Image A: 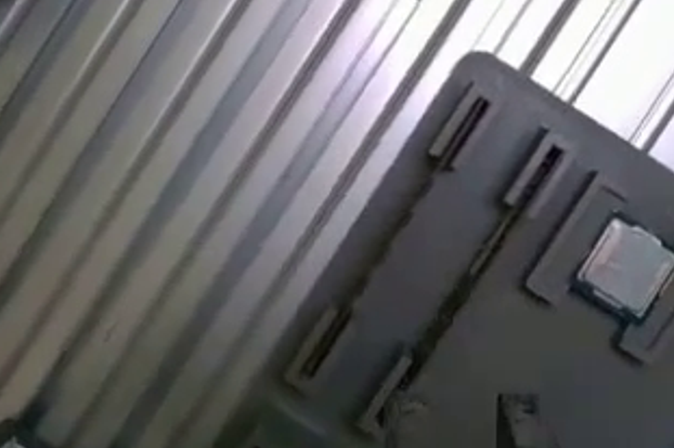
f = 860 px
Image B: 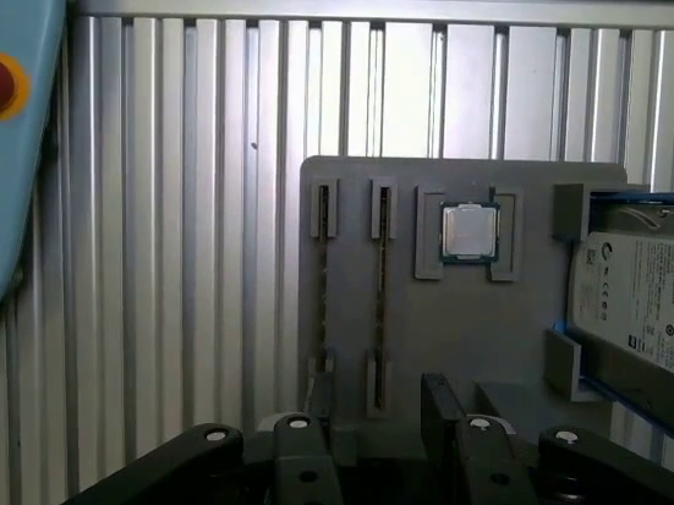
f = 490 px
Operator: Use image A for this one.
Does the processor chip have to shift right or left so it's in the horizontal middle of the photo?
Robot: left
